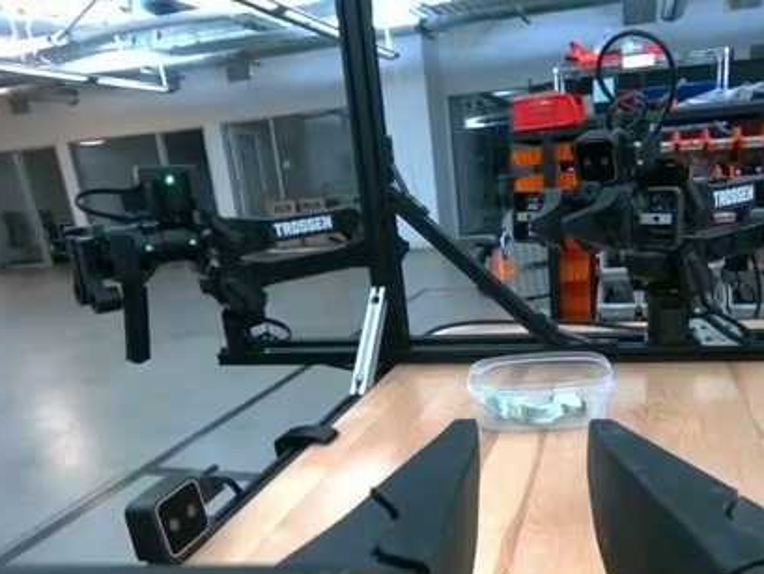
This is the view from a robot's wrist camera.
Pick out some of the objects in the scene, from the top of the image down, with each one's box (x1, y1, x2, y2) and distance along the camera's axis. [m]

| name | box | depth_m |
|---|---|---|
| metal shelving unit | [553, 47, 732, 92] | 4.008 |
| red plastic bin | [512, 92, 583, 131] | 2.470 |
| orange storage bin | [559, 284, 594, 322] | 2.599 |
| clear plastic container | [467, 352, 615, 430] | 0.581 |

